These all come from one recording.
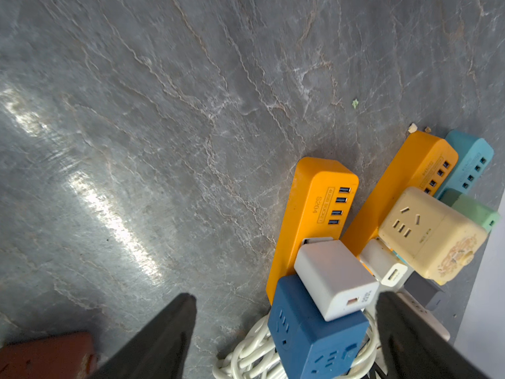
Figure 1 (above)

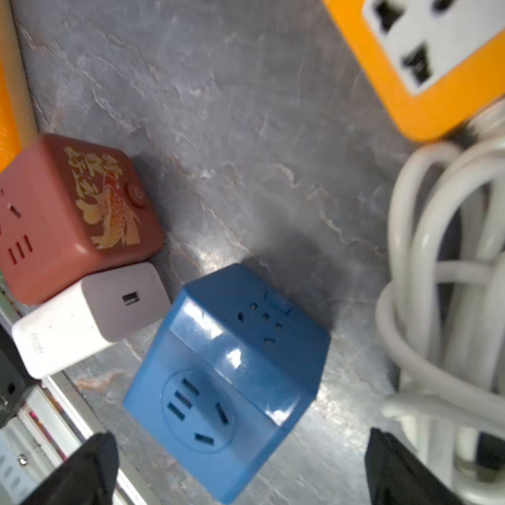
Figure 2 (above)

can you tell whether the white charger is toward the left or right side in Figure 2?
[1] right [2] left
[2]

